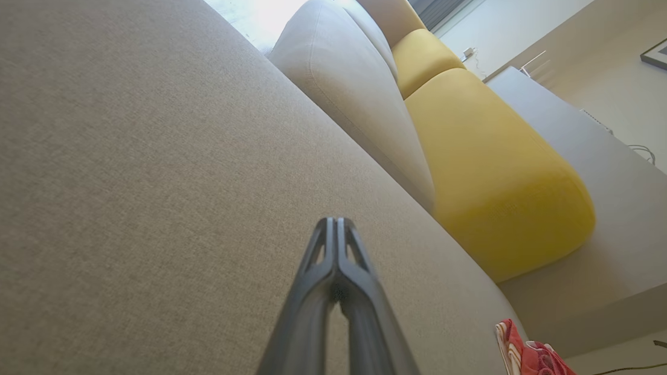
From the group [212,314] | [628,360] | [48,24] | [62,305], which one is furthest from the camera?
[628,360]

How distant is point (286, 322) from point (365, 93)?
31.60 inches

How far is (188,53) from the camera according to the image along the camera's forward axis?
27.3 cm

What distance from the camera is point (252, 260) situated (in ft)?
0.639

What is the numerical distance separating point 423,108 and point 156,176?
1468mm

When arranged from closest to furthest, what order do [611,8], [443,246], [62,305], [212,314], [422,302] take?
[62,305], [212,314], [422,302], [443,246], [611,8]

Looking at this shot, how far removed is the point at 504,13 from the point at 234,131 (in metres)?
2.808

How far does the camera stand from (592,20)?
5.357ft

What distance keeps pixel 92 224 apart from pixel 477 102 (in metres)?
1.323

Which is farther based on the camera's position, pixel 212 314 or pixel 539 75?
pixel 539 75

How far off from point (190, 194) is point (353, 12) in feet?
7.030

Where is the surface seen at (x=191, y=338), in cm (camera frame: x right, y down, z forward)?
(-7.3, 7.7, 14.6)

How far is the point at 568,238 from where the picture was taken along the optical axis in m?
0.800

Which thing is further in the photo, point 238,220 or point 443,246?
point 443,246

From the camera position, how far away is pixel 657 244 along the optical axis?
2.337 ft

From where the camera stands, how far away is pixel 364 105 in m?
0.730

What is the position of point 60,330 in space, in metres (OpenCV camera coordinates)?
(-0.112, 0.058, 0.113)

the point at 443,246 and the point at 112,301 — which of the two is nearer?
the point at 112,301

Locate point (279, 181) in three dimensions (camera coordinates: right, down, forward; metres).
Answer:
(-0.047, -0.005, 0.257)

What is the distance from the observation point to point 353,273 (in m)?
0.076

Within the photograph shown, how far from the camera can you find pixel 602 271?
0.765m

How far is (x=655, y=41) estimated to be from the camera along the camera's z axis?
1.438 m

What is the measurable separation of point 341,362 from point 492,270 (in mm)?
850
